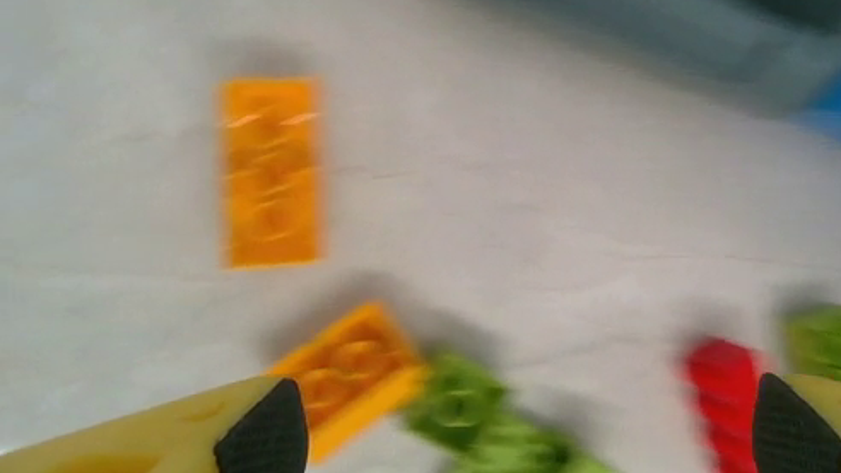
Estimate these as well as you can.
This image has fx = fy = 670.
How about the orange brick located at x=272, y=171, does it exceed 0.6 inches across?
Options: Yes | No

Yes

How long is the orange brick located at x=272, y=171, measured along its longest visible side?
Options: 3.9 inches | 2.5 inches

2.5 inches

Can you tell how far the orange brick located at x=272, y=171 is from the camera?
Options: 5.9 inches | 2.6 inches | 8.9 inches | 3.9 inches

8.9 inches

